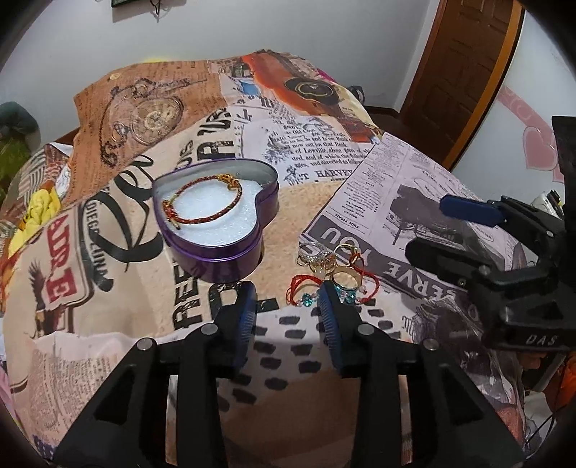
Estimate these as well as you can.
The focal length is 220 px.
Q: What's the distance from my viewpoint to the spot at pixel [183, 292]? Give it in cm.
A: 13.3 cm
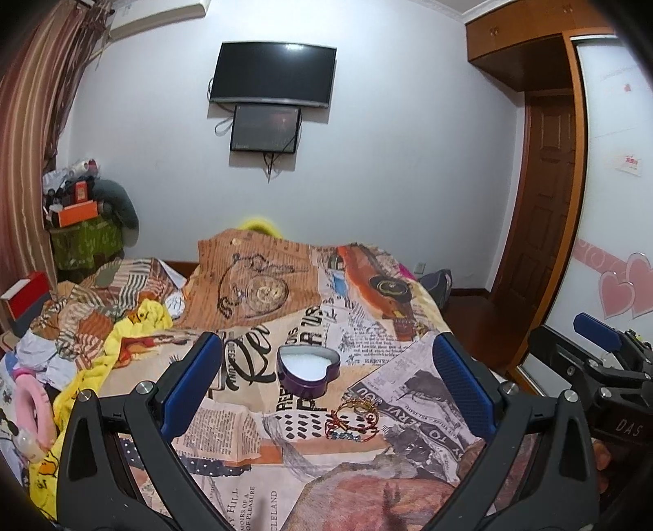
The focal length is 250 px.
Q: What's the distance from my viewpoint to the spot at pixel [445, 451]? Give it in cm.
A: 20.8 cm
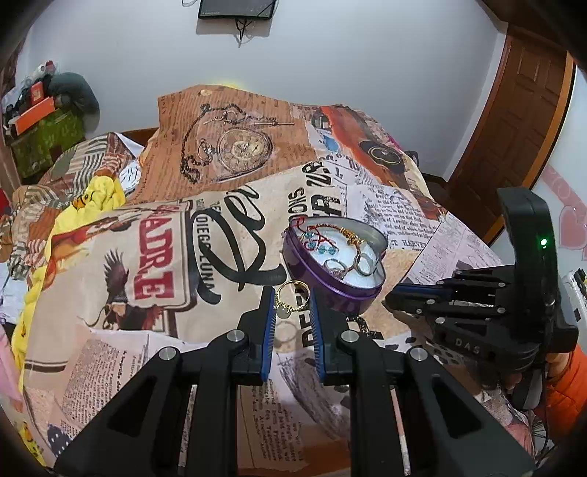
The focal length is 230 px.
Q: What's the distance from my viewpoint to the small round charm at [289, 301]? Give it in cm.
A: 19.1 cm
